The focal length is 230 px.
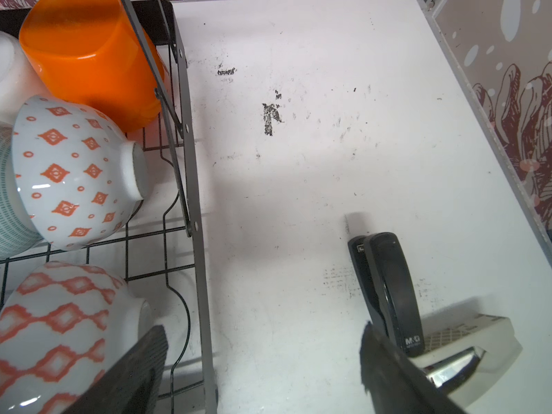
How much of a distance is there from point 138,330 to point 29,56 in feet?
0.758

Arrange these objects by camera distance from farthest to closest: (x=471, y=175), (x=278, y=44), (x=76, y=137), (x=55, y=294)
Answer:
1. (x=278, y=44)
2. (x=471, y=175)
3. (x=76, y=137)
4. (x=55, y=294)

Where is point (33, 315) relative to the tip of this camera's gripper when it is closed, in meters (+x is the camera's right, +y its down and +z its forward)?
(-0.122, 0.004, 0.022)

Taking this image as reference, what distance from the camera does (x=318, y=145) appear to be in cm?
29.7

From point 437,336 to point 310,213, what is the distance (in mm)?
163

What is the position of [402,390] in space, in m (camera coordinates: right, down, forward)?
(0.036, 0.050, 0.070)

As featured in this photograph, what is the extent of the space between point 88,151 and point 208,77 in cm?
21.1

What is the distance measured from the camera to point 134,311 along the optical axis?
0.505ft

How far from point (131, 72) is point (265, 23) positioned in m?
0.237

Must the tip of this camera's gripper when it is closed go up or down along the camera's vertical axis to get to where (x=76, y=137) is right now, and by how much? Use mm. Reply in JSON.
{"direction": "up", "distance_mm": 94}

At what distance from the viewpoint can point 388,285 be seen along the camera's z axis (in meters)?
0.209

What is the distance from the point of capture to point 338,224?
26.8 cm

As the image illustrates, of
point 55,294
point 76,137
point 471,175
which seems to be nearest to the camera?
point 55,294

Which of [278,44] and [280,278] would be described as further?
[278,44]

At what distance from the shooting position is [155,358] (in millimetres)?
84

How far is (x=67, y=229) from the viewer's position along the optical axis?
0.156m

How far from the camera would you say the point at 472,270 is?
0.876 feet

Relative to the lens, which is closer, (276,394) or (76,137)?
(76,137)

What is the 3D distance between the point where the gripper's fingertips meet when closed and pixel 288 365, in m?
0.156

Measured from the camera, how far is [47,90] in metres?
0.228

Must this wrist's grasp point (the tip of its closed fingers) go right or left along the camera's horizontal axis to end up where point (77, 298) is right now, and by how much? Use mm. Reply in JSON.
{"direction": "left", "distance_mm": 111}

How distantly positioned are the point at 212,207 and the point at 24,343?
6.72 inches

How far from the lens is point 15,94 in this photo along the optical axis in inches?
7.99

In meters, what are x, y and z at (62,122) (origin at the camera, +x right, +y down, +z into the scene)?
(-0.144, -0.053, 0.148)

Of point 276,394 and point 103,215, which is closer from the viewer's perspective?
point 103,215

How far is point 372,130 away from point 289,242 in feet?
0.591

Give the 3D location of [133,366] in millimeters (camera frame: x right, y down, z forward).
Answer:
(-44, 46, 70)
